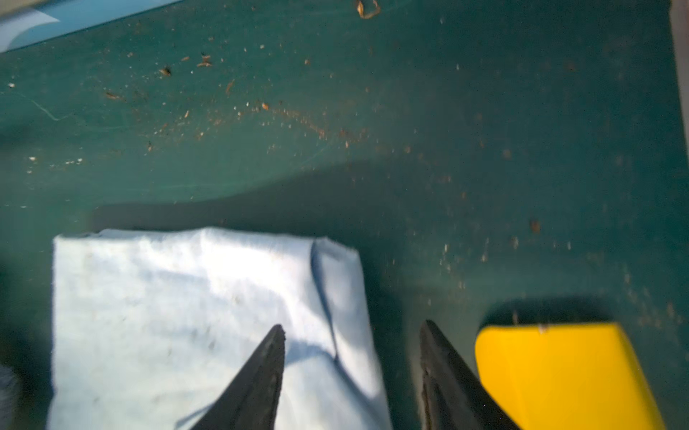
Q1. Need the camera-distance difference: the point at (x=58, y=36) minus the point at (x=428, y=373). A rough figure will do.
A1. 116 mm

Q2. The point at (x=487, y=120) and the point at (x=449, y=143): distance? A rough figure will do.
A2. 21 mm

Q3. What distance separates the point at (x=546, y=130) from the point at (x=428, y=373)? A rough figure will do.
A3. 120 mm

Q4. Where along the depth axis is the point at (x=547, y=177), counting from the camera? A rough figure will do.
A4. 119 mm

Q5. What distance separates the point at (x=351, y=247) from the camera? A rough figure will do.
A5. 138 mm

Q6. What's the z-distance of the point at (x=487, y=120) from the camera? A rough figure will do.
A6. 125 mm

